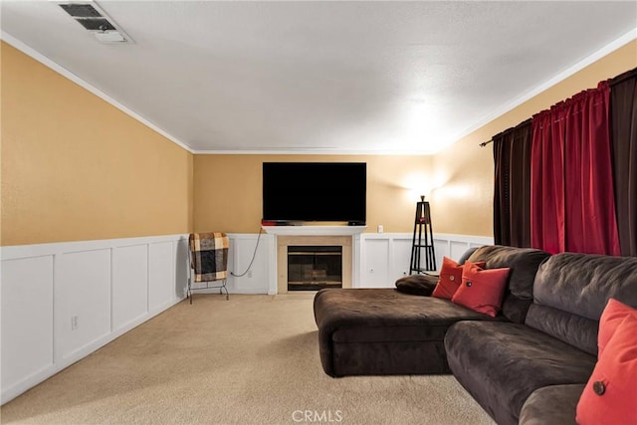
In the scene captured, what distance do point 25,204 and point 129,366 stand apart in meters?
1.40

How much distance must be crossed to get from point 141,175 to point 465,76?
3460 mm

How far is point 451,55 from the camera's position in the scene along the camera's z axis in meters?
2.63

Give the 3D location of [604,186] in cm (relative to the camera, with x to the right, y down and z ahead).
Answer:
(192, -17, 250)

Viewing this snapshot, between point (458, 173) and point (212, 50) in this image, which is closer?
point (212, 50)

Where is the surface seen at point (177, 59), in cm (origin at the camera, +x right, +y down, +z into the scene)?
(-101, -110, 268)

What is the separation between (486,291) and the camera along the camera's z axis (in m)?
2.84

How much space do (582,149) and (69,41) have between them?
3.57m

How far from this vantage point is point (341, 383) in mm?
2578

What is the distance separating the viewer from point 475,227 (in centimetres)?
440

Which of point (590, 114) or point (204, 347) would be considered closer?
point (590, 114)

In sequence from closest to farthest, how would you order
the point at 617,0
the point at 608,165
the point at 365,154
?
the point at 617,0 < the point at 608,165 < the point at 365,154

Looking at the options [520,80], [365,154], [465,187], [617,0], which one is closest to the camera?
[617,0]

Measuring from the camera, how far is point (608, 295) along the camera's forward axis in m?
1.90

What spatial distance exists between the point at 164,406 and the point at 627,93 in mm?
3425

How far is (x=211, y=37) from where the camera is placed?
2355 millimetres

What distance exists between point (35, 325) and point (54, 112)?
60.5 inches

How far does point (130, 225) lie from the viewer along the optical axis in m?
3.91

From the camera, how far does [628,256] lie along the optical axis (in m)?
2.29

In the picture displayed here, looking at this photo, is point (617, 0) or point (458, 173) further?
point (458, 173)

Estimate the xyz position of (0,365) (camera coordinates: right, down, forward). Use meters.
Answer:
(-1.93, 0.93, 2.27)

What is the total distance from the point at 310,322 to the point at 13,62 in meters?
3.38

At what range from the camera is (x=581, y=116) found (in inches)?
106
